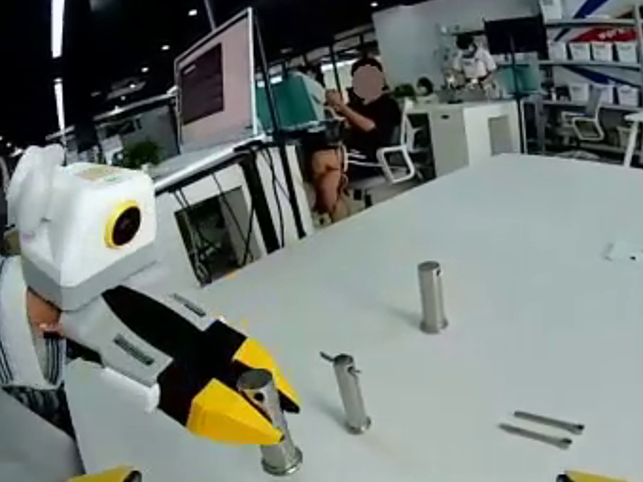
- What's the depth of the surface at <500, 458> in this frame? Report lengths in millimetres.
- Depth: 206 millimetres.
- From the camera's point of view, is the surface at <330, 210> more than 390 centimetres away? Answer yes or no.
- No.
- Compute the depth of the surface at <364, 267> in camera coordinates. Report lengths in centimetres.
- The surface at <364, 267> sits about 51.5 centimetres away.
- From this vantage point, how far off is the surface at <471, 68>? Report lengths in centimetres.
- I'd estimate 393.7 centimetres.
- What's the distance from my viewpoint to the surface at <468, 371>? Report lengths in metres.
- It's about 0.291 metres away.
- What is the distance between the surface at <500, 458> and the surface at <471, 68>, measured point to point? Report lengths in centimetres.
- Around 453.2 centimetres, point to point.
